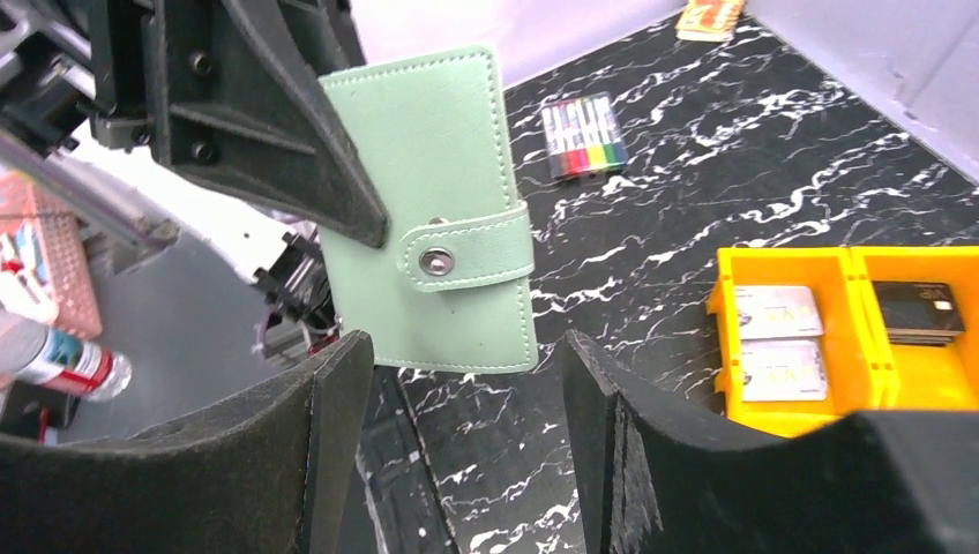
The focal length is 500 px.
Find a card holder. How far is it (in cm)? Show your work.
Location: (433, 291)
Edges: (393, 62), (451, 371)
Size in the image = √((451 - 393)² + (371 - 62)²) = 314 px
Real size ≈ 10.2 cm
Depth = focal length · real size / size in the image = 500 · 10.2 / 314 = 16.2 cm
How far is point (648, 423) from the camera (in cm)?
7.6
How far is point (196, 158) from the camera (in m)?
0.17
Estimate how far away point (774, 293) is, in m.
0.53
